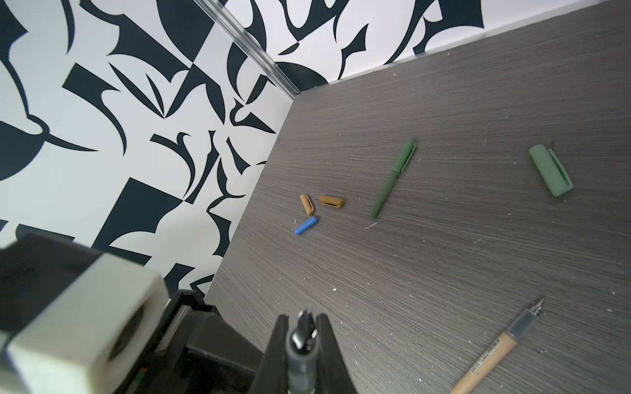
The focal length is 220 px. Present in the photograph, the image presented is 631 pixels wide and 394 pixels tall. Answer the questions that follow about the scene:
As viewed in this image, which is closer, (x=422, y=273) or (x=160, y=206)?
(x=422, y=273)

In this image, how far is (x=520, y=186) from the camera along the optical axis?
25.6cm

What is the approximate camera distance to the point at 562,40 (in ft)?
0.94

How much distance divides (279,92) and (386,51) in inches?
15.19

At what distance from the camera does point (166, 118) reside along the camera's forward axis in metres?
0.58

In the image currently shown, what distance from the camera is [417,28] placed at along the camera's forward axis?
0.43 m

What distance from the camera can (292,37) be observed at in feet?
1.93

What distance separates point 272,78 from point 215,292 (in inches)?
25.64

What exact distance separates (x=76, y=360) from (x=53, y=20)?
69.5 centimetres

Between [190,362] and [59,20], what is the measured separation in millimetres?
683

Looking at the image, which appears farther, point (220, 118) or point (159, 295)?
point (220, 118)

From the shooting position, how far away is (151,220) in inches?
23.67

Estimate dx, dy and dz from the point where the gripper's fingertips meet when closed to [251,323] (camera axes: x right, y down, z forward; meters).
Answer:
(-0.106, 0.200, 0.380)

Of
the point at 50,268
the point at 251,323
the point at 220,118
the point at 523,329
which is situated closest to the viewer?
the point at 50,268

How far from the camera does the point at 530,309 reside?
0.21 m

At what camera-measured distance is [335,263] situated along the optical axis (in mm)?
389

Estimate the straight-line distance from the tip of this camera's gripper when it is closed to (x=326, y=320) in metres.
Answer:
0.01

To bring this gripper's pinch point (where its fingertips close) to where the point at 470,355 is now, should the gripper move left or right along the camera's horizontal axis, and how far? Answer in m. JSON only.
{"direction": "right", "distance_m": 0.179}

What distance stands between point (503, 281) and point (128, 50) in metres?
0.80

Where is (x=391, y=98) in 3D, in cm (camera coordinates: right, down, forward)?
(18.2, -19.2, 44.7)

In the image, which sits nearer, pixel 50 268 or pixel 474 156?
pixel 50 268

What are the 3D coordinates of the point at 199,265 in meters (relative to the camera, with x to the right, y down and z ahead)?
(-0.323, 0.197, 0.700)

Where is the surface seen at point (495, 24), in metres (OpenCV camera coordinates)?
(0.324, -0.273, 0.368)

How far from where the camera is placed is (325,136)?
1.811 ft

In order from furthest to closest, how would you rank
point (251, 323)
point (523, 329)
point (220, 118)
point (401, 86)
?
point (220, 118), point (251, 323), point (401, 86), point (523, 329)

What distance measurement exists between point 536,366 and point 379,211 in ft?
0.73

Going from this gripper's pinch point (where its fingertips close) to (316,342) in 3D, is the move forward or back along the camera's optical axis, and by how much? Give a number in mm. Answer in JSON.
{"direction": "back", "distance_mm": 24}
